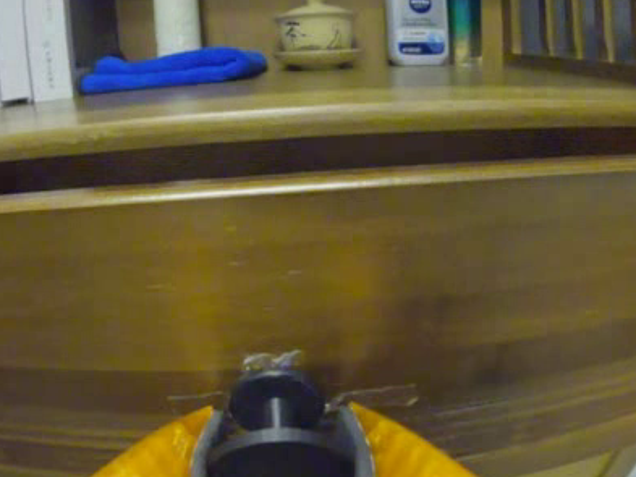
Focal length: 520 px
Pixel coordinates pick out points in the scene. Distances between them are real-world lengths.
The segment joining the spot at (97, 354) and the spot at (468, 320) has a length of 12 centimeters.
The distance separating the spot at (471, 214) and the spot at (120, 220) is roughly 10 centimeters.
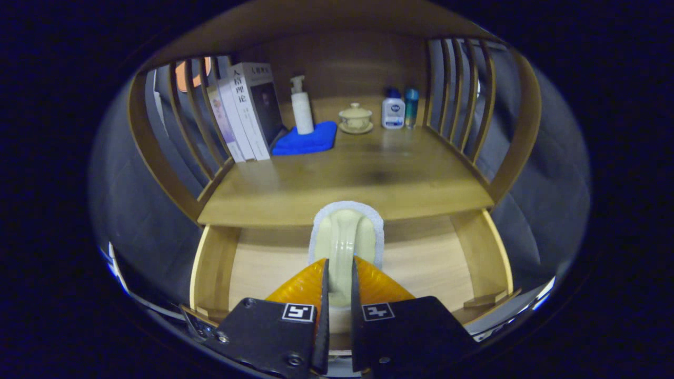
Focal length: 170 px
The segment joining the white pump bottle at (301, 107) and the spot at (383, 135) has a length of 22 centimeters.
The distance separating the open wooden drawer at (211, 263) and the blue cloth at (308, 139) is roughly 36 centimeters.
